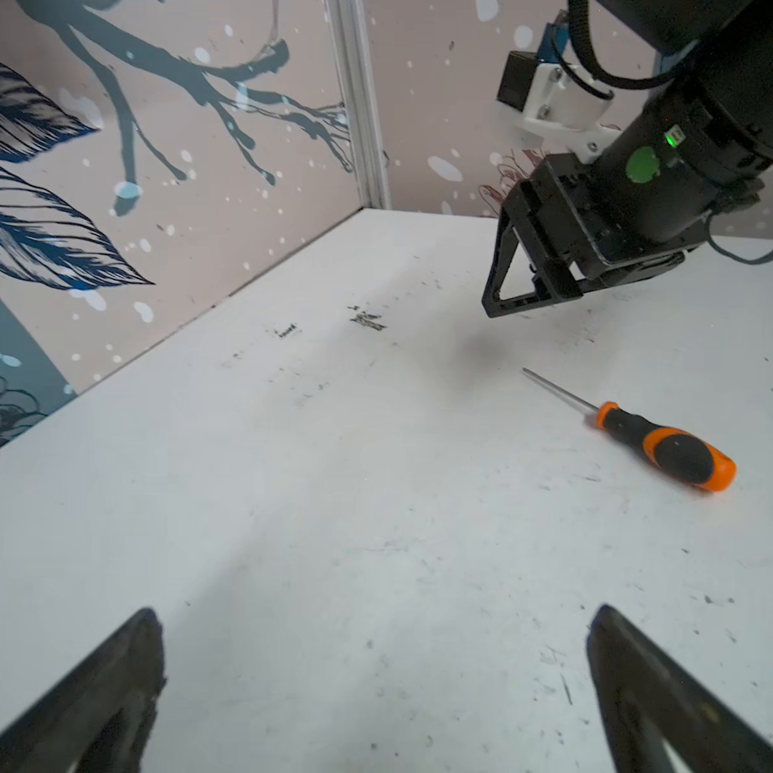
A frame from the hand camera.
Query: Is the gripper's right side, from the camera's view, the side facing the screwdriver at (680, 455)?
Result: yes
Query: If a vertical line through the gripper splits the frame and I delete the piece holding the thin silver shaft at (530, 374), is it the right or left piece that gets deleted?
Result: right
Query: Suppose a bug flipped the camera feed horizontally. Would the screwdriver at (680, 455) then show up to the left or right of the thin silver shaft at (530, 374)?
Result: left
